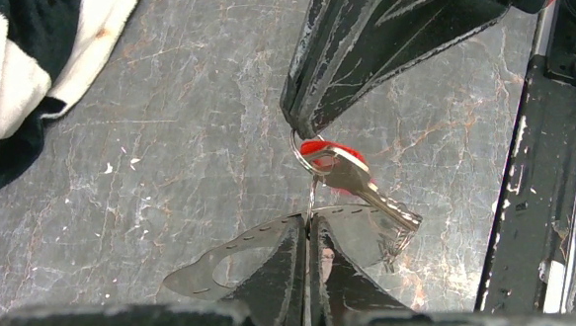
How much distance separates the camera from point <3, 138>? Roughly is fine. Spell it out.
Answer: Forty-one centimetres.
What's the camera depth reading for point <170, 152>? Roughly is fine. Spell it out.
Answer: Forty-two centimetres.
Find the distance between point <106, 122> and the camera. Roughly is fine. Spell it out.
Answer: Forty-three centimetres.
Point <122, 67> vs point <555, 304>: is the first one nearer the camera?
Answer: No.
